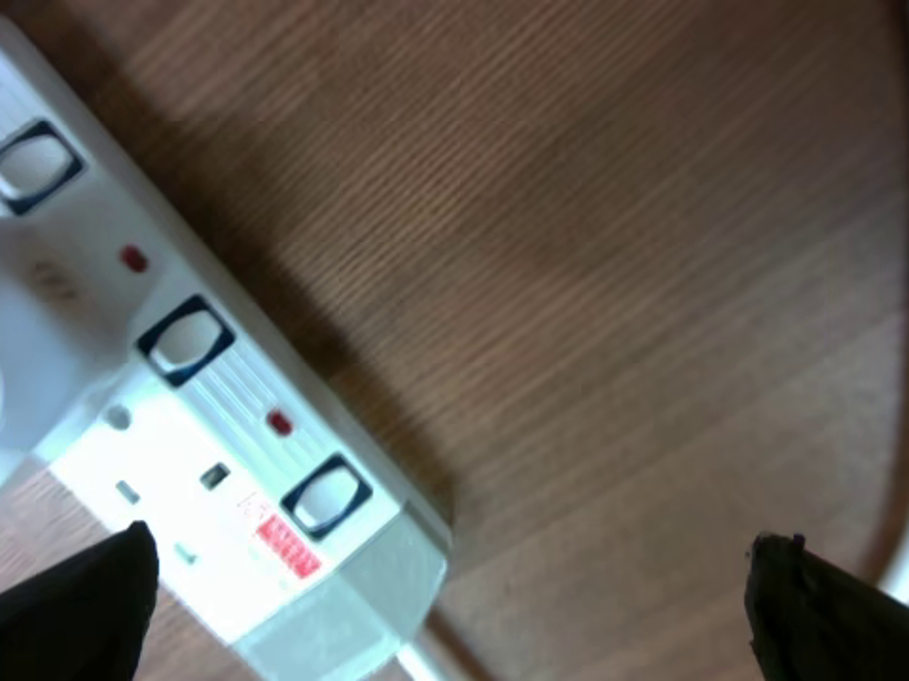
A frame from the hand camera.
the white adapter near (116, 366) distance from fingertips: 4 inches
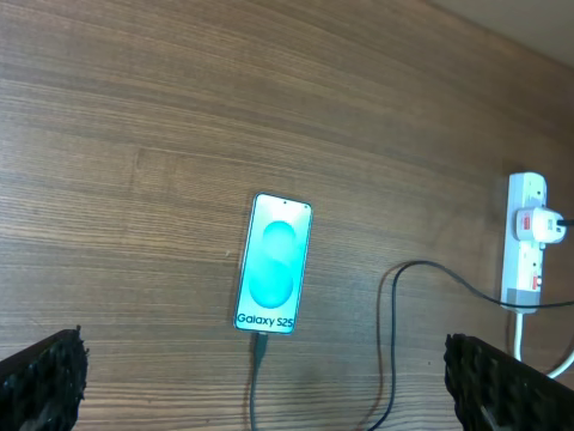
the phone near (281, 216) distance from fingertips: 13 inches
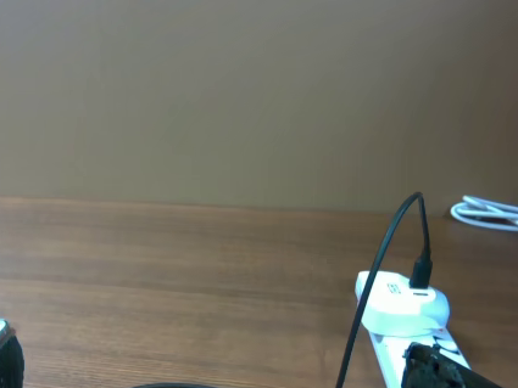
the white adapter near (406, 311) distance from fingertips: 11 inches
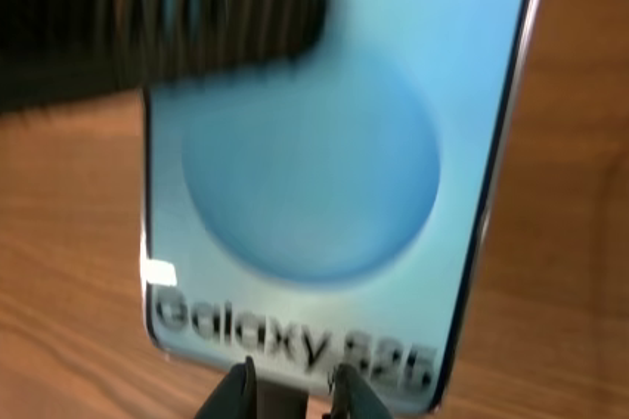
the phone distance from fingertips: 2 inches
